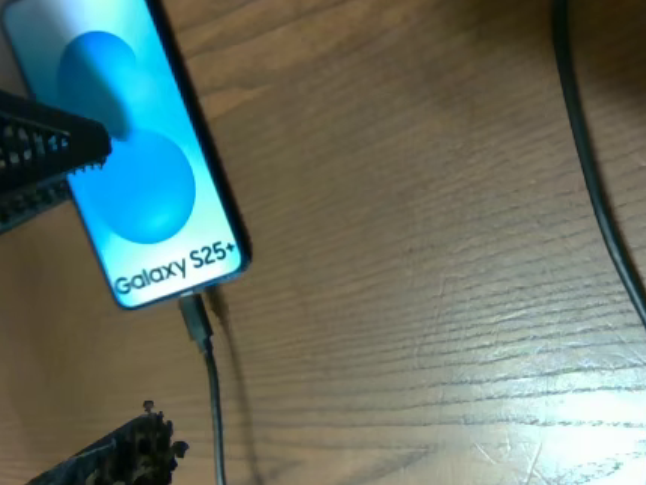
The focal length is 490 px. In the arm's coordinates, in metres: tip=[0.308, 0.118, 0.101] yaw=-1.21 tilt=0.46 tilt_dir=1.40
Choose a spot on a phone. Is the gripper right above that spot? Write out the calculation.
Phone: pixel (94, 47)
Where the gripper would land: (505, 303)
Offset right in the image ≈ -0.197 m
Offset up in the image ≈ 0.110 m
Image right, in the arm's axes = (cos(yaw), sin(yaw)) = (cos(-1.21), sin(-1.21)) = (0.353, -0.936)
Image up, in the arm's axes = (-sin(yaw), cos(yaw)) = (0.936, 0.353)
Move = offset right × image right + offset up × image up = -0.197 × (0.353, -0.936) + 0.110 × (0.936, 0.353) = (0.033, 0.223) m
Target = tip + move = (0.308, 0.118) + (0.033, 0.223) = (0.341, 0.341) m
Distance to move = √(0.033² + 0.223²) = 0.225 m
Lined up (within 0.02 m)? 0.225 ≥ 0.02, so no
